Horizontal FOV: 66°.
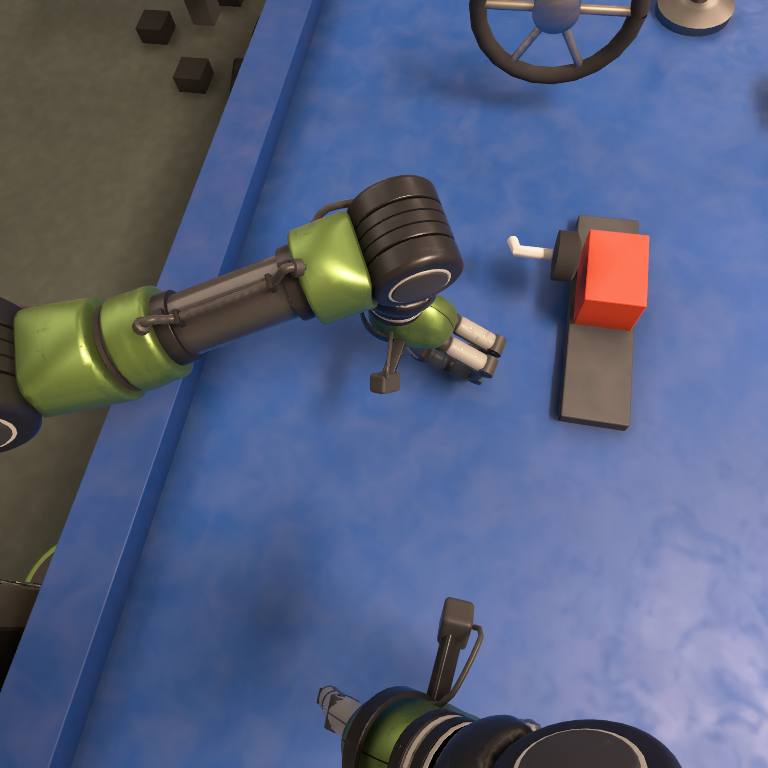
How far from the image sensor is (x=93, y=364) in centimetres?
42.2

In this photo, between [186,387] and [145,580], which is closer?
[145,580]

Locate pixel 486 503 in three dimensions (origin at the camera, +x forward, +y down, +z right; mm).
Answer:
(607, 123, 105)

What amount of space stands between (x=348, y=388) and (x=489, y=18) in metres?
0.615

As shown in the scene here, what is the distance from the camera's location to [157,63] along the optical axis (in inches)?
83.86

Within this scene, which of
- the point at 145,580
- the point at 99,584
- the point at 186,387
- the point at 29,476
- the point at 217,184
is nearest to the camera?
the point at 99,584

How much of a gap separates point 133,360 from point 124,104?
203.0cm

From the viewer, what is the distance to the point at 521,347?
0.670 meters

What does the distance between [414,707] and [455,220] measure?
0.575 metres

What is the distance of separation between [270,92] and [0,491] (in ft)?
4.367

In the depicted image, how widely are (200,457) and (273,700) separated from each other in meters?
0.256

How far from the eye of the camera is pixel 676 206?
0.725m

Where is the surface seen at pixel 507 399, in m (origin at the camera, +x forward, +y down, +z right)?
(0.648, 0.017, 0.135)

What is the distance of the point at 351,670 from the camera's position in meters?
0.558

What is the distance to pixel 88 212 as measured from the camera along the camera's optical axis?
1.893 metres

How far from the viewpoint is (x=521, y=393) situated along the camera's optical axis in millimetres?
649

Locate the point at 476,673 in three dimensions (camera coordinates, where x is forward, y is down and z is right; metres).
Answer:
(0.549, 0.269, 0.086)

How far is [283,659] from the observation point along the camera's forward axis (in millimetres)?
566

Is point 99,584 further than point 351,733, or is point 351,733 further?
point 99,584

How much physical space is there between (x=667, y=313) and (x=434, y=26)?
55.3cm

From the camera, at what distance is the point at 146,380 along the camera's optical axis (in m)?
0.443

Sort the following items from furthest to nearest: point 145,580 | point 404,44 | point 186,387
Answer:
1. point 404,44
2. point 186,387
3. point 145,580

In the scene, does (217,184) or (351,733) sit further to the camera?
(217,184)
